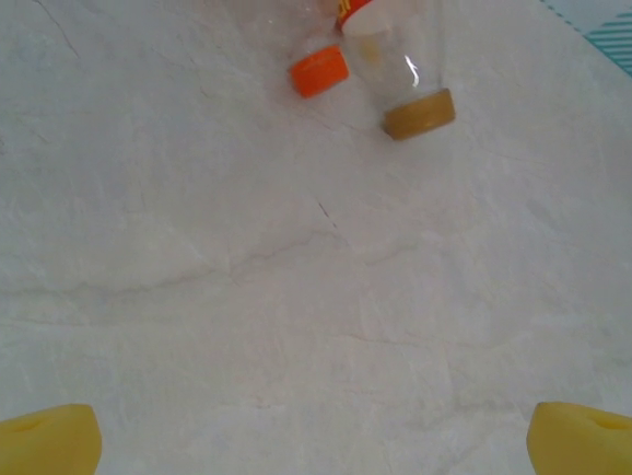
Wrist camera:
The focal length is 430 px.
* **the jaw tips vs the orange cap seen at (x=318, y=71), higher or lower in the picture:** lower
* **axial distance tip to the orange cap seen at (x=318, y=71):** 18.3 cm
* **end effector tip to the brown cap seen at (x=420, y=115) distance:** 20.3 cm
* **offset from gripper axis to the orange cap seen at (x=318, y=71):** 0.4 cm to the right, 6.4 cm up
